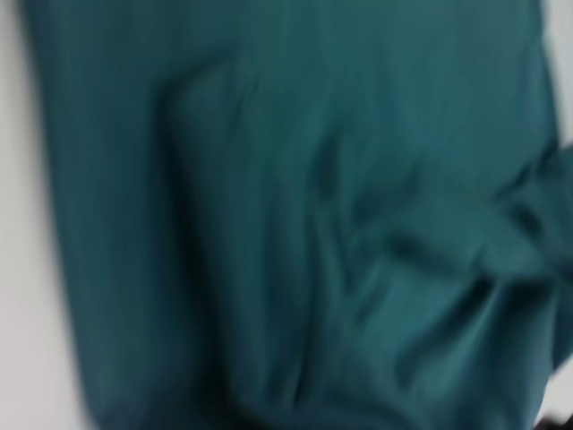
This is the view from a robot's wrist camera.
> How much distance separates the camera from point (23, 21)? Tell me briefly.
From where the picture was taken, point (23, 21) is about 19.1 centimetres away.
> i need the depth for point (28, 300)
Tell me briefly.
Relative to the camera, point (28, 300) sits at a depth of 18.6 centimetres.
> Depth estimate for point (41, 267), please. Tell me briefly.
The distance between the lens and point (41, 267) is 19.1 centimetres.
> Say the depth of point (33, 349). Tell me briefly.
In this image, the depth of point (33, 349) is roughly 18.6 centimetres.
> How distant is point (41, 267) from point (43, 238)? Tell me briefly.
The distance of point (43, 238) from point (41, 267) is about 1.0 centimetres.
